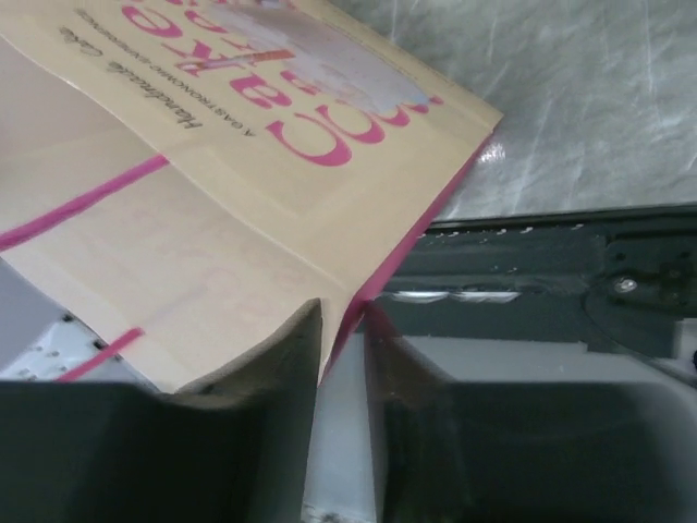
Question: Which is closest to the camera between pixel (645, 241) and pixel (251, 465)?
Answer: Pixel (251, 465).

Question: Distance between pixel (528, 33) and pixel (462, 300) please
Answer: Around 22.9 centimetres.

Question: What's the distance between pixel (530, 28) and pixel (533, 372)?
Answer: Around 29.9 centimetres.

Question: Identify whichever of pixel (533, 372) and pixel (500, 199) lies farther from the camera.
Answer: Pixel (533, 372).

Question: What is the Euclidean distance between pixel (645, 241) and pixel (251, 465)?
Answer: Around 34.0 centimetres.

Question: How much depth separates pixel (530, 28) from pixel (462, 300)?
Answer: Around 12.0 centimetres.

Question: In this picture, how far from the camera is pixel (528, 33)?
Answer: Around 29.2 centimetres.

